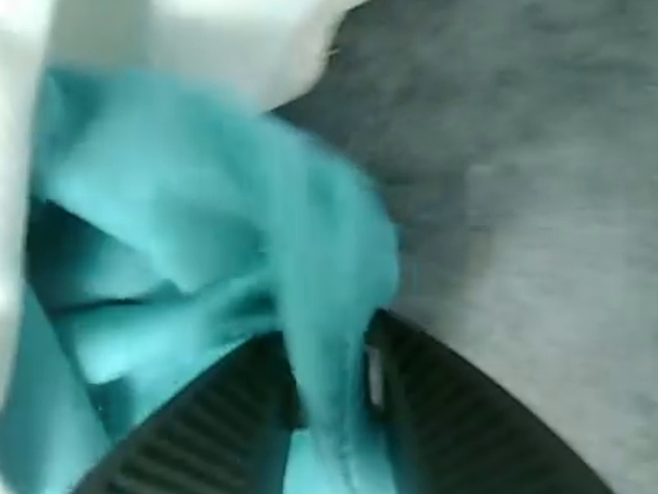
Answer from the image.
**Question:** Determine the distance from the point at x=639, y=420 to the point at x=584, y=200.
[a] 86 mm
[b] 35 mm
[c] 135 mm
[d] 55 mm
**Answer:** d

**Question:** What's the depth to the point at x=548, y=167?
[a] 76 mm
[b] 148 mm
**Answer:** b

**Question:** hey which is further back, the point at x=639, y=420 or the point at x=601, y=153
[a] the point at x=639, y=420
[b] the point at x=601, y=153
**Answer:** a

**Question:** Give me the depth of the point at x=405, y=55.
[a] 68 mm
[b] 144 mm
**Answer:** b

